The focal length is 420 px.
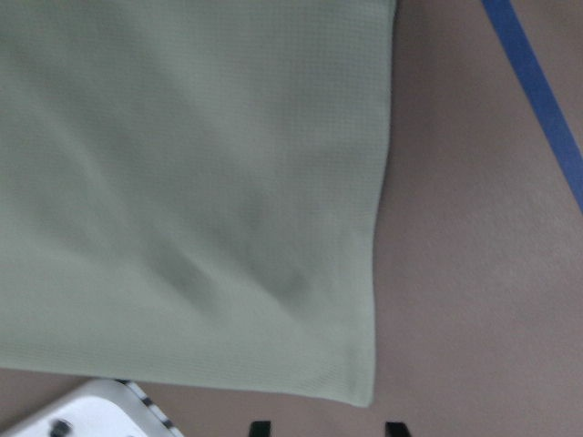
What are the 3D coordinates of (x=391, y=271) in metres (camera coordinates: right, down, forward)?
(0.050, 0.028, 0.215)

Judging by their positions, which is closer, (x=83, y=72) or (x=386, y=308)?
(x=83, y=72)

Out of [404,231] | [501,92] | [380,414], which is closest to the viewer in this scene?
[501,92]

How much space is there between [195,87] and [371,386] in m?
0.19

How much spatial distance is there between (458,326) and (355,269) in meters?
0.06

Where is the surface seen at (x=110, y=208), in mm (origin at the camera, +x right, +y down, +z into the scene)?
(-92, -5, 213)

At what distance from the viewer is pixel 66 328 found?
23.8cm

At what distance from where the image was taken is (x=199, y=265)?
0.22 meters

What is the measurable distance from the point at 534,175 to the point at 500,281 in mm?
56

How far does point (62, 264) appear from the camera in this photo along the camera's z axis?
223 mm

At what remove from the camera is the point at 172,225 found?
8.42 inches

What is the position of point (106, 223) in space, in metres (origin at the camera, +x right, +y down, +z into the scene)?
(-0.096, 0.003, 0.216)

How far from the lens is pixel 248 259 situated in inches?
8.43

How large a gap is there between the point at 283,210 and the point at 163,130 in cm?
6.9

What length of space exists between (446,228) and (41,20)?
0.685 feet

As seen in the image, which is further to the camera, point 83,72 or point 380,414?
point 380,414

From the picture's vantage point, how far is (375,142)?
19.6 cm

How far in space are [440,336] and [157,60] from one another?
0.650ft

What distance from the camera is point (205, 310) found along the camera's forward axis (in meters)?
0.23

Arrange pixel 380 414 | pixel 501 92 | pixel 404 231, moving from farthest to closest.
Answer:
pixel 380 414 > pixel 404 231 > pixel 501 92

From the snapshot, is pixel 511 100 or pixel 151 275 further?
pixel 151 275

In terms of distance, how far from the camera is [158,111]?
0.646 feet

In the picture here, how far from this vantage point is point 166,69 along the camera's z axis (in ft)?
0.62
